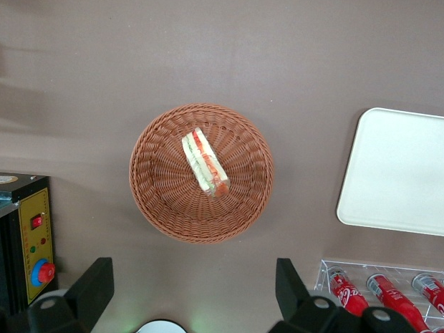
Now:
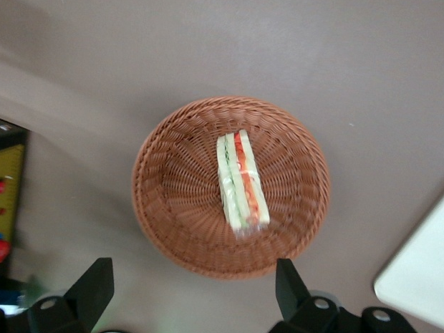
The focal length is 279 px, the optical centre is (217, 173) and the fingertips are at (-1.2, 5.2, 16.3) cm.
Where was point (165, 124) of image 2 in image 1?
[141, 139]
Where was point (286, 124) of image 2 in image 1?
[222, 113]
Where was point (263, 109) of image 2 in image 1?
[203, 108]
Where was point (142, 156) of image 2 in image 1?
[133, 166]
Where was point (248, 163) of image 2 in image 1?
[205, 147]
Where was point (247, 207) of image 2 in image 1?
[210, 174]
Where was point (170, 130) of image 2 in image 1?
[146, 142]
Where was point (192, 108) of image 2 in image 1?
[156, 122]
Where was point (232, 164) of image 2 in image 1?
[194, 151]
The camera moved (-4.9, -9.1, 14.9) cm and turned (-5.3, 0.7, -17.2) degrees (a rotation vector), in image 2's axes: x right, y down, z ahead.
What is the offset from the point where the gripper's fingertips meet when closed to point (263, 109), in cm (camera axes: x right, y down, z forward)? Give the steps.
Same point in image 1: (203, 108)
Lens distortion: small
With the camera's turn undone = (203, 108) rotated by (5.3, -0.7, 17.2) degrees = (224, 79)
Shift in x = 224 − 263 = -39 px
Pixels from centre = 224 − 217 = 7 px
Depth = (focal length × move right − pixels from centre × move ahead) / shift = (279 × (-4.9) − 7 × 14.9) / (-39) = (-1367.1 − 104.3) / (-39) = -1471.4 / (-39) = 37.7 cm
Right of the camera = (x − centre x) × depth / focal length = (263 − 217) × 37.7 / 279 = 6.2 cm
Down from the camera = (y − centre y) × depth / focal length = (109 − 173) × 37.7 / 279 = -8.6 cm
Offset = (right, down, depth) − fingertips = (6.2, -8.6, 37.7) − (-1.2, 5.2, 16.3) = (7.4, -13.8, 21.4) cm
If I closed now, would that point be between the fingertips? no
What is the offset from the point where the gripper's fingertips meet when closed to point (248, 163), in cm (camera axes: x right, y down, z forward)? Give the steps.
Same point in image 1: (205, 147)
Lens distortion: small
With the camera's turn undone = (205, 147) rotated by (5.3, -0.7, 17.2) degrees = (214, 118)
Shift in y = 118 − 163 = -45 px
Pixels from centre = 118 − 173 = -55 px
Depth = (focal length × move down − pixels from centre × move ahead) / shift = (279 × (-9.1) − (-55) × 14.9) / (-45) = (-2538.9 − (-819.5)) / (-45) = -1719.4 / (-45) = 38.2 cm
Right of the camera = (x − centre x) × depth / focal length = (248 − 217) × 38.2 / 279 = 4.2 cm
Down from the camera = (y − centre y) × depth / focal length = (163 − 173) × 38.2 / 279 = -1.4 cm
Offset = (right, down, depth) − fingertips = (4.2, -1.4, 38.2) − (-1.2, 5.2, 16.3) = (5.4, -6.6, 21.9) cm
If I closed now, would that point be between the fingertips? no
